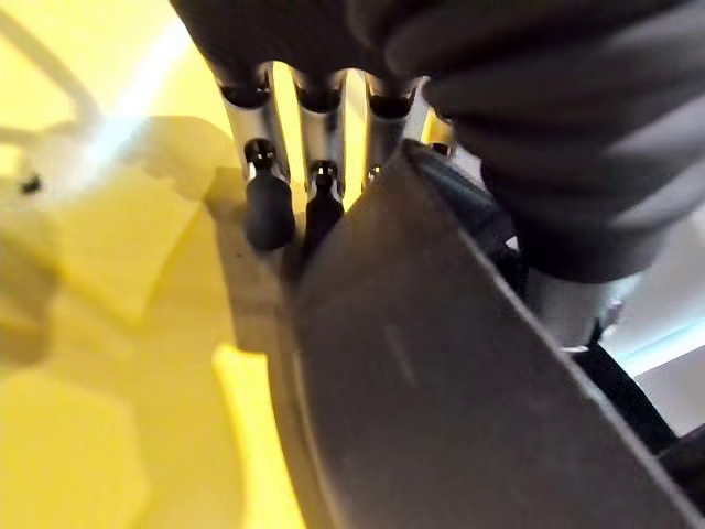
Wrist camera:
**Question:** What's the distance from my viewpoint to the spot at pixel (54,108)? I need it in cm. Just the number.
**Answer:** 9.9

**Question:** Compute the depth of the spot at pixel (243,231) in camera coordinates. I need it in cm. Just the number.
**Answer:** 11.7

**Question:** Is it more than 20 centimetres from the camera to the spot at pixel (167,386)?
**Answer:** no

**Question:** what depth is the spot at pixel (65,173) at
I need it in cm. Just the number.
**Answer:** 9.5

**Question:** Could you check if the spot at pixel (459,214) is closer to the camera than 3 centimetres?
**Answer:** no

